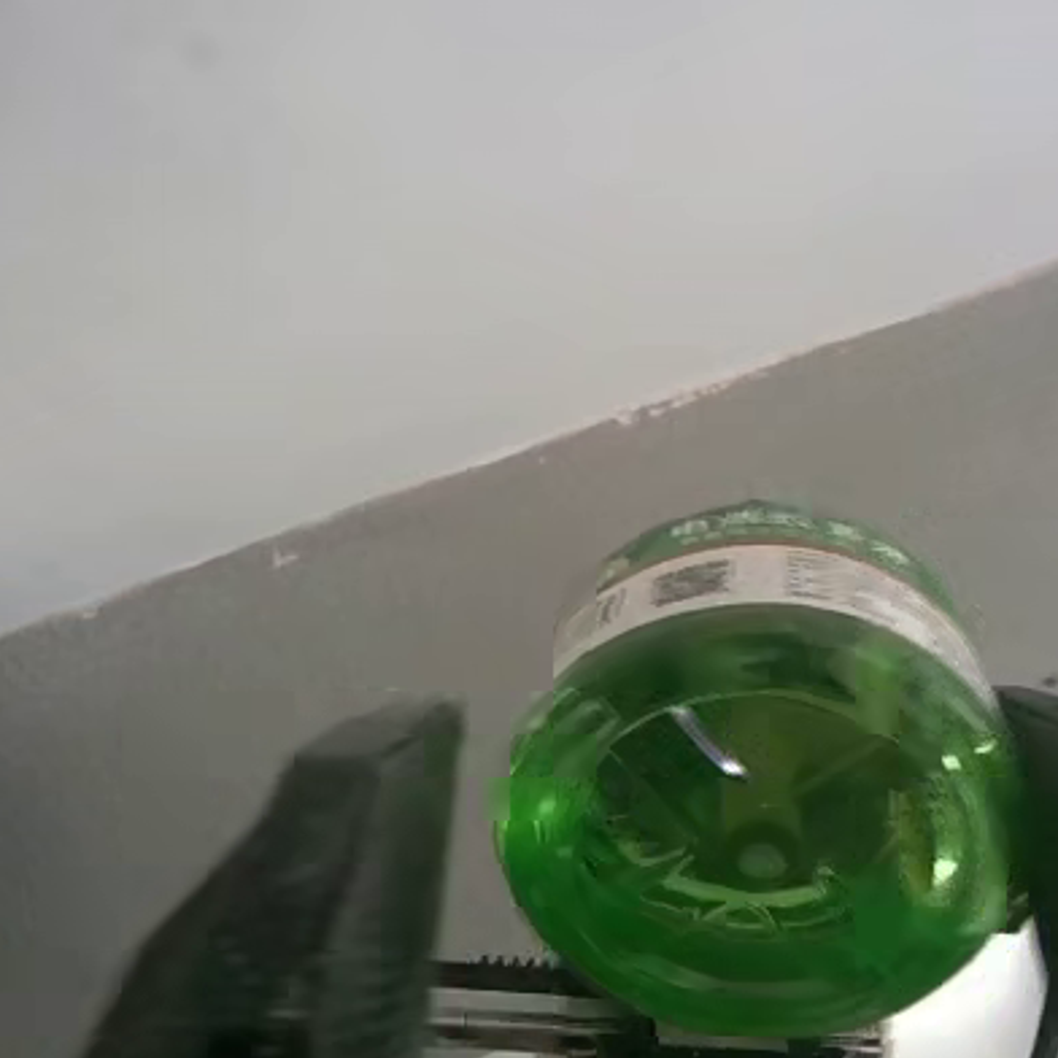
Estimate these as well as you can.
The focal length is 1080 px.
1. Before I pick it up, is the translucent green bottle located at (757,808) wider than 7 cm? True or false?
false
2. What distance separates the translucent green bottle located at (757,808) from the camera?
around 9.2 cm
